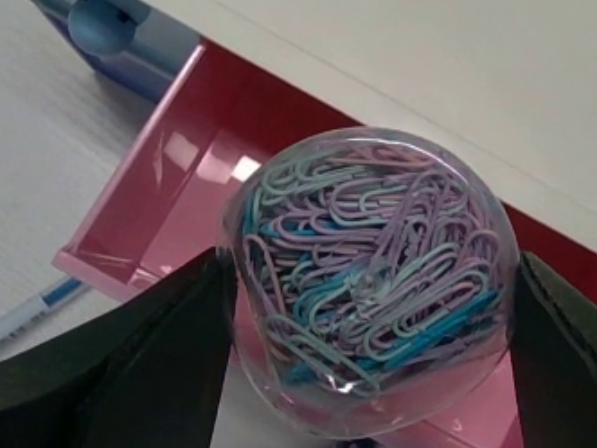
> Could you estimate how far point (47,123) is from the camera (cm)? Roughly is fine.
34 cm.
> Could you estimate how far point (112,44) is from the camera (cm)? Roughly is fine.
22 cm.
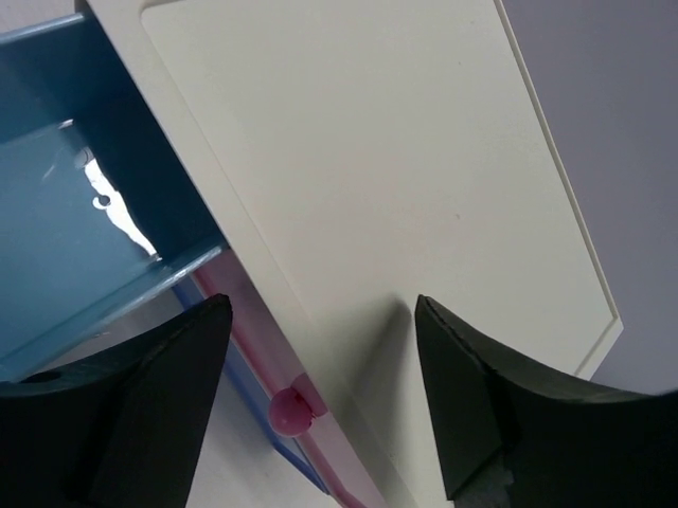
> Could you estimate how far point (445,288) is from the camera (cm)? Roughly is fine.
16 cm.
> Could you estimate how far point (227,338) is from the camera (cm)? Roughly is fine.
15 cm.
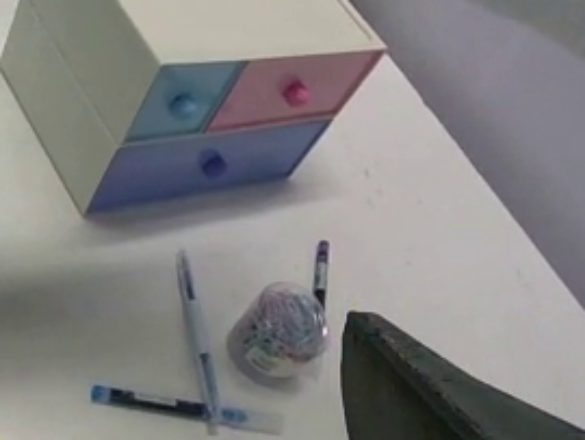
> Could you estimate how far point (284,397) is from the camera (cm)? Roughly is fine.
63 cm.
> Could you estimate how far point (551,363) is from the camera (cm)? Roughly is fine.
82 cm.
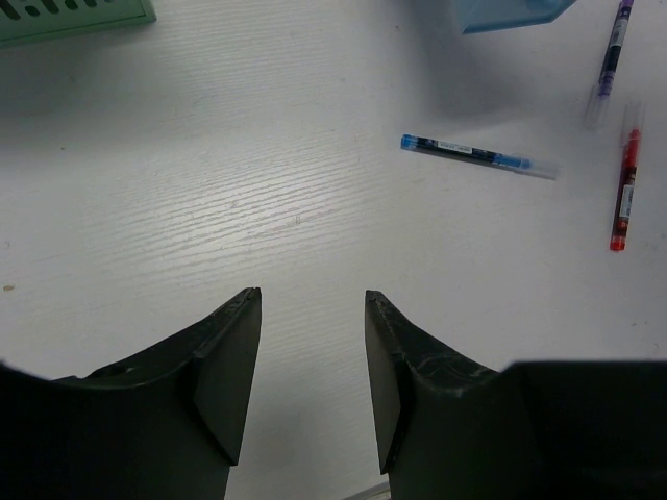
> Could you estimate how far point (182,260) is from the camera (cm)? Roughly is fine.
29 cm.
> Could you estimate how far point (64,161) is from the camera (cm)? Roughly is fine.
28 cm.
